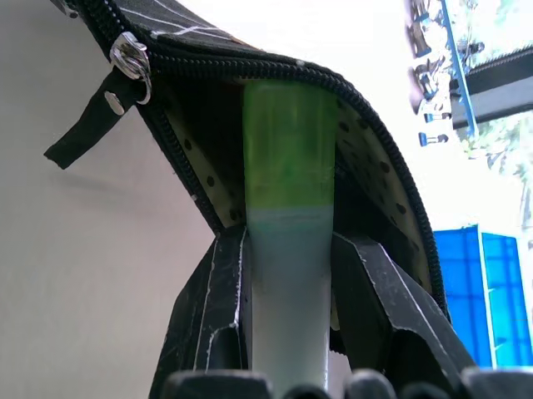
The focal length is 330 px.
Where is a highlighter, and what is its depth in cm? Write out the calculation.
Position in the image: (288, 283)
Edges: (251, 239), (331, 239)
Span in the image = 331 - 251 = 80 px
True span: about 2.2 cm
Distance = focal length * true span / span in the image = 330 * 2.2 / 80 = 9.1 cm
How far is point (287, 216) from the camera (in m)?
0.086
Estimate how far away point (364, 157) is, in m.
0.096
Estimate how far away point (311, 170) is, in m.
0.084
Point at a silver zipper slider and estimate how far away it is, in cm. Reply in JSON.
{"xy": [127, 55], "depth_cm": 7.5}
